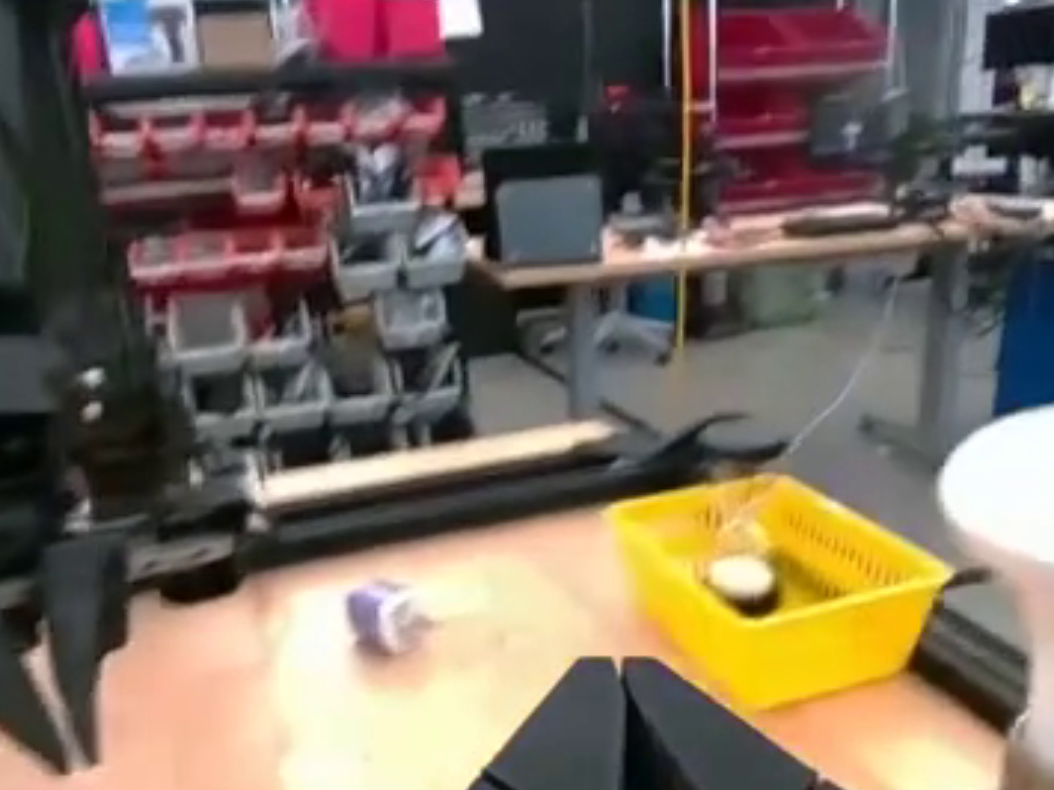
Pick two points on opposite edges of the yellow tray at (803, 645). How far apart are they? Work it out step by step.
Real span ≈ 14.0 cm
Edges: (652, 615), (928, 555)
Span in pixels = √((928 - 652)² + (615 - 555)²) = 282 px
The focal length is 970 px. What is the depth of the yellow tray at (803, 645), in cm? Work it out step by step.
Distance = focal length × real span / span in pixels = 970 × 14.0 / 282 = 48.2 cm
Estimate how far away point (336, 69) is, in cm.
198.7
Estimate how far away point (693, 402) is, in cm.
348.3
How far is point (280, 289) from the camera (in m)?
2.13
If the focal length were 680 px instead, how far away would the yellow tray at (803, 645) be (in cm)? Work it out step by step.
Distance = focal length × real span / span in pixels = 680 × 14.0 / 282 = 33.8 cm
